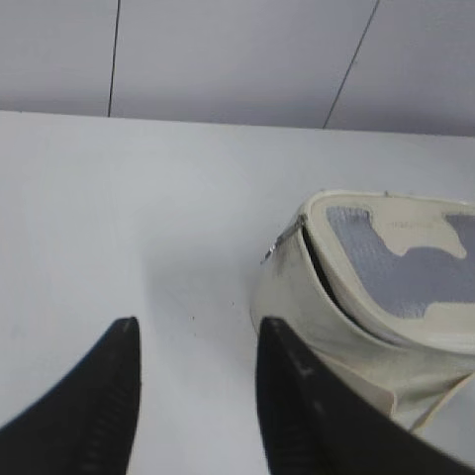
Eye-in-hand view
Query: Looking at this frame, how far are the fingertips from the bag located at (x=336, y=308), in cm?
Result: 24.6
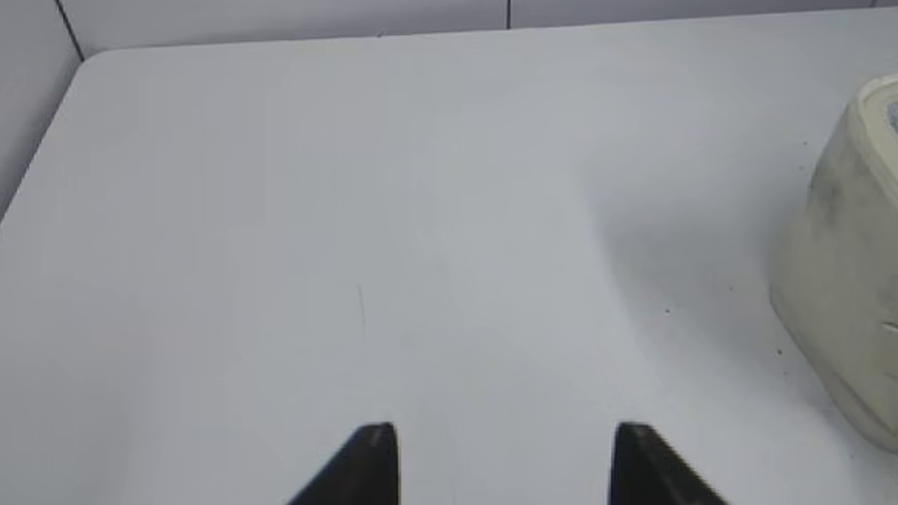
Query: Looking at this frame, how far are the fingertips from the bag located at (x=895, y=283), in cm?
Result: 28.2
